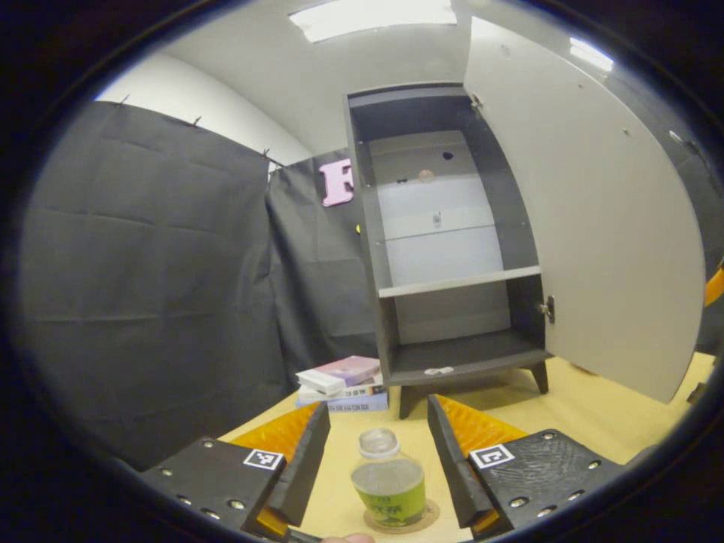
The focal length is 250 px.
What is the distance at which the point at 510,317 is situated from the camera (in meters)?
0.658

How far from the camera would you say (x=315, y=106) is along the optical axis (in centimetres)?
212.5

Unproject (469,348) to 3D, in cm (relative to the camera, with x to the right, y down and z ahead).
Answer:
(28.5, 23.2, 56.7)

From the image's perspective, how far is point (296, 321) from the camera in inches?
44.56

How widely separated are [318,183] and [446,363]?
1255 millimetres

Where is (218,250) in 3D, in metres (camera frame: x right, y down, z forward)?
(-0.672, -0.116, 0.980)

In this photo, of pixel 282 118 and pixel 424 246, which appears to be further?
pixel 282 118

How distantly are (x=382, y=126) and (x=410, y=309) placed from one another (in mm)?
727

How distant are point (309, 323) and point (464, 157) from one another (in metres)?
1.059

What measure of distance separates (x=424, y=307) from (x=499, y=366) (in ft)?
1.143

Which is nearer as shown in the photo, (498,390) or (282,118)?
(498,390)

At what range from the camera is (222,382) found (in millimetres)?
800

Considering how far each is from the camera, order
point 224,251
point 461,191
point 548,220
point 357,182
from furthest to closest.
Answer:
point 224,251, point 461,191, point 357,182, point 548,220

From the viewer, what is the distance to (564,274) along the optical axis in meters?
0.323

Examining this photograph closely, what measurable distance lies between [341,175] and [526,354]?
1329mm

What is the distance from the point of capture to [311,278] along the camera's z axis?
3.809ft

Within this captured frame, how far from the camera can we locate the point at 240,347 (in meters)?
0.938

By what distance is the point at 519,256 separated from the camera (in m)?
0.526

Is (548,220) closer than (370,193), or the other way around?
(548,220)

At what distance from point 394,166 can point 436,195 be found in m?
0.199

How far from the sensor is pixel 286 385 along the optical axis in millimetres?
1052

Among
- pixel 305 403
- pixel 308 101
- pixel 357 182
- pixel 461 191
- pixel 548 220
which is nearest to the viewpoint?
pixel 548 220

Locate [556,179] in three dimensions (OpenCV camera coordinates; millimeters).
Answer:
(335, -185, 285)
